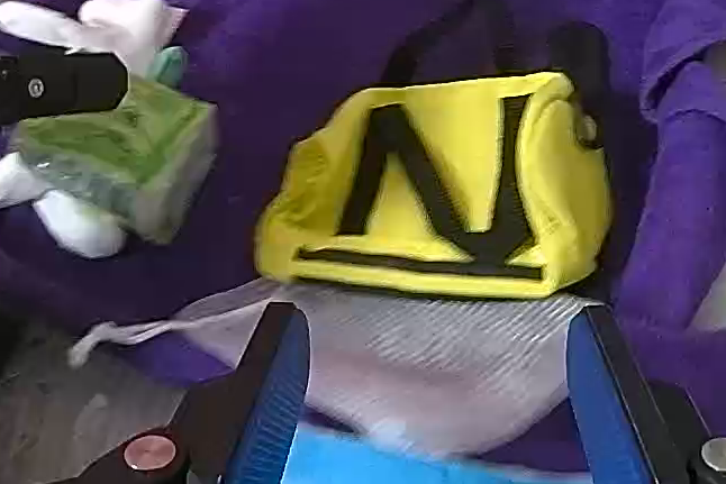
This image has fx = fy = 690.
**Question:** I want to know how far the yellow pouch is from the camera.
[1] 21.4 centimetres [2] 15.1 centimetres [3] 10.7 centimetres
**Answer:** 1

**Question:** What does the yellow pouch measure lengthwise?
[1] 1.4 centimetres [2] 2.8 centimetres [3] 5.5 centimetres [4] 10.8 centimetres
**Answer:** 4

